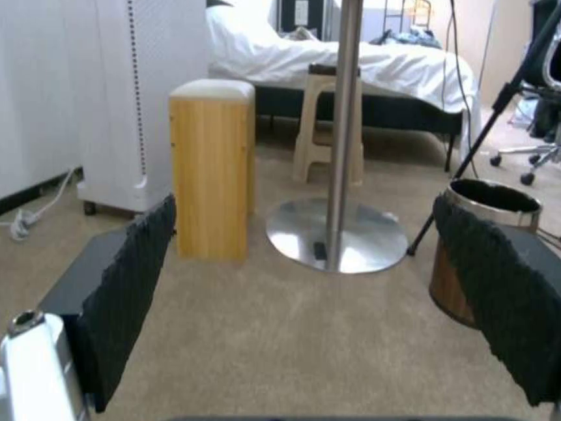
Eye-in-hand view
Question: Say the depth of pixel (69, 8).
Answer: 1054 mm

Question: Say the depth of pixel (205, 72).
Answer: 1499 mm

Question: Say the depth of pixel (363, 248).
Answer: 1114 mm

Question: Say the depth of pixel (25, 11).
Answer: 1260 mm

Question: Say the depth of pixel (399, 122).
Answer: 2062 mm

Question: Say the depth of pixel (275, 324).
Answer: 810 mm

